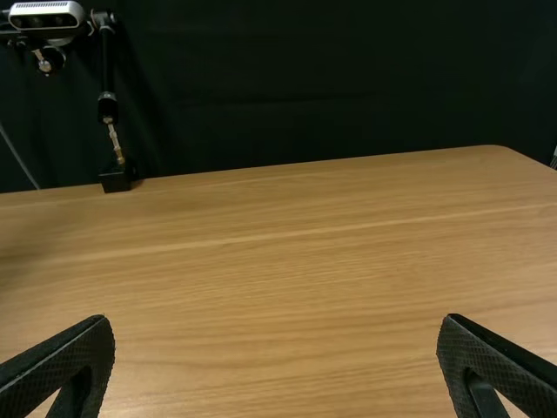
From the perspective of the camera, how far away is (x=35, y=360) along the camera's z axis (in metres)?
0.068

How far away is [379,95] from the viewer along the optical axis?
670mm

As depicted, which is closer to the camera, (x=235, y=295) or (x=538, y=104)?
(x=235, y=295)

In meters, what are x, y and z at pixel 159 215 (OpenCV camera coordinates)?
(-0.165, 0.007, 0.492)

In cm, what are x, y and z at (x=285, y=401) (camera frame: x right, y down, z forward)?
(0.9, 13.5, 23.7)

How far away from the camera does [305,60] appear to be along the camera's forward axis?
25.01 inches

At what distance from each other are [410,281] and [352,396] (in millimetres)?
140

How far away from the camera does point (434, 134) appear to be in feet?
2.332

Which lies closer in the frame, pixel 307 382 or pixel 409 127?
pixel 307 382

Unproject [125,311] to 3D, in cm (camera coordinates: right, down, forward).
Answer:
(-14.4, 9.8, 32.8)

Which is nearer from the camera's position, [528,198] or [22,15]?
[22,15]

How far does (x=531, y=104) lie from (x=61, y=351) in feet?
2.886

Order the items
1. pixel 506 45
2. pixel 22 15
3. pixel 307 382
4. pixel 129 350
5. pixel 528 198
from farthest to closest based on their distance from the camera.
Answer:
pixel 506 45 > pixel 528 198 > pixel 22 15 > pixel 129 350 > pixel 307 382

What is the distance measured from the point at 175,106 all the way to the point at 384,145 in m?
0.439

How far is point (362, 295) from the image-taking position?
321 millimetres

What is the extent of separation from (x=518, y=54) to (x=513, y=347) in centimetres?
78.2

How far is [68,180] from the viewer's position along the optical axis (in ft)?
2.303

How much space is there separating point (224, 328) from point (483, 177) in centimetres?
45.7

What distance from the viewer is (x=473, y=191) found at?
48.5 cm

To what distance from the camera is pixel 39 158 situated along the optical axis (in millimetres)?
677

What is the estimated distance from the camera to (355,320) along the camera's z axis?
0.972 feet

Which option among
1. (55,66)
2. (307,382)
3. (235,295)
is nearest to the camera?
(307,382)

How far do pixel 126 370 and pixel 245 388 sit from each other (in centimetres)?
10.0
